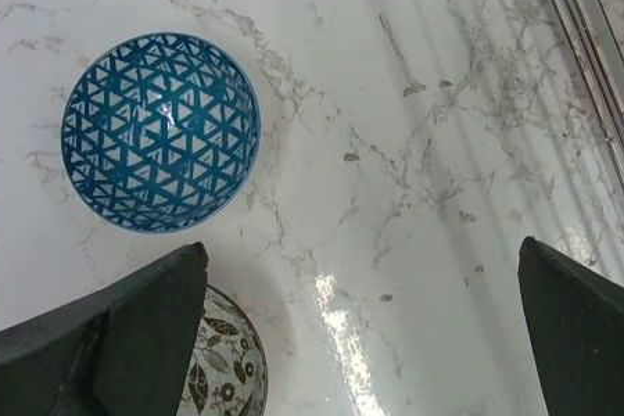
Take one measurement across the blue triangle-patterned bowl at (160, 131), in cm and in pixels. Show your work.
Physical span ≈ 11.7 cm
Edge pixels: (88, 204), (232, 60)
Span in the image = √((232 − 88)² + (204 − 60)²) = 204 px
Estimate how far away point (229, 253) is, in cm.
35.8
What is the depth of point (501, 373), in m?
0.341
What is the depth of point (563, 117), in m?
0.357
